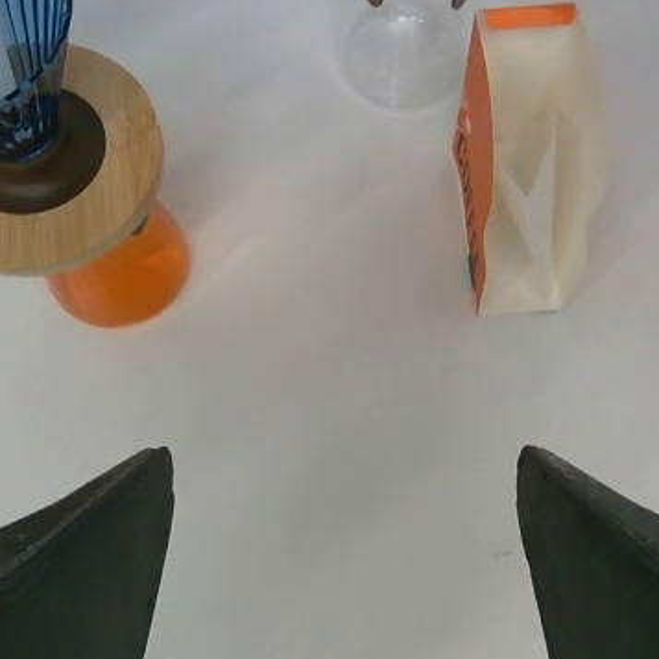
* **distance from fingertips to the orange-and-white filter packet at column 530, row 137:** 285 mm
